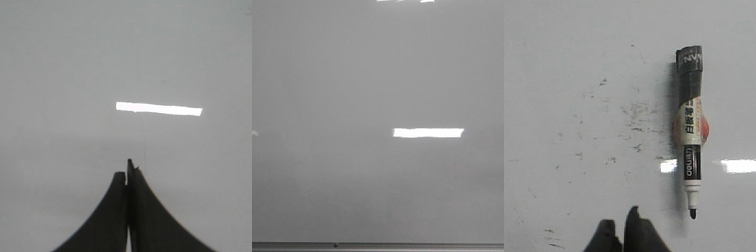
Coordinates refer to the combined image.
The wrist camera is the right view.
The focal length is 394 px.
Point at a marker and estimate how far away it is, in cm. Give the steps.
Pixel: (690, 134)
Endpoints: (691, 46), (691, 217)
Apparent size = 217 - 46 = 171 px
True size ≈ 13.7 cm
Distance from the camera = focal length × true size / apparent size = 394 × 13.7 / 171 = 31.6 cm
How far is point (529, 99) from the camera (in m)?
0.342
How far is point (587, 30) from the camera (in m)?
0.347
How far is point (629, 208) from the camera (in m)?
0.336
